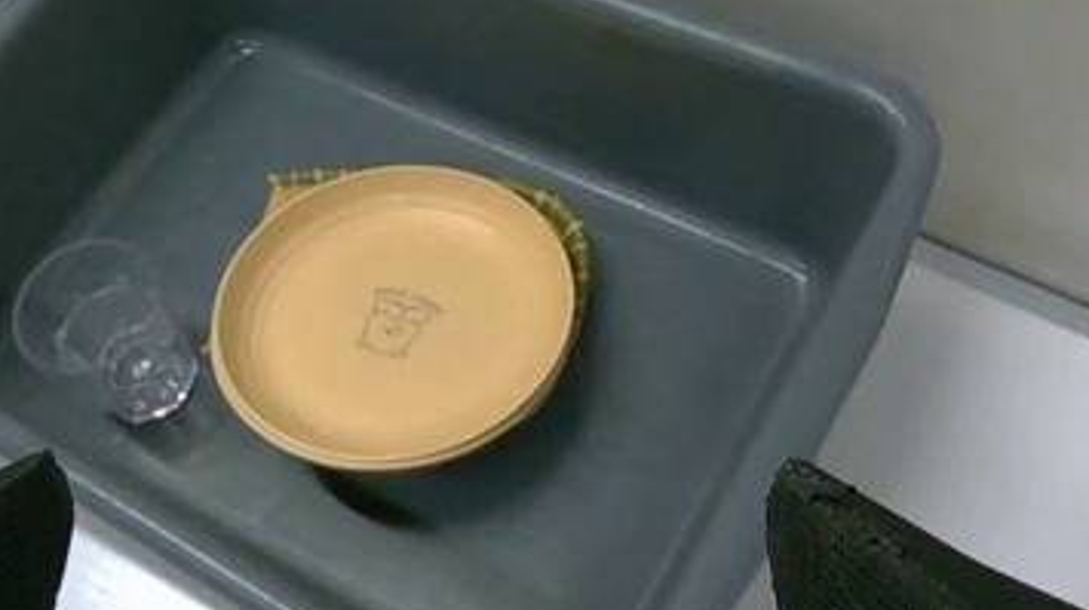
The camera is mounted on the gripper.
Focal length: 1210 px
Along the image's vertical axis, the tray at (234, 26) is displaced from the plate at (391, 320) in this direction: up.
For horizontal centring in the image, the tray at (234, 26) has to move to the right.
